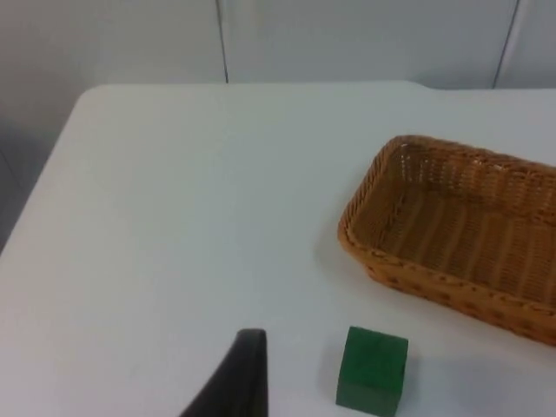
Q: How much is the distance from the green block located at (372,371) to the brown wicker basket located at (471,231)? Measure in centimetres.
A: 22.4cm
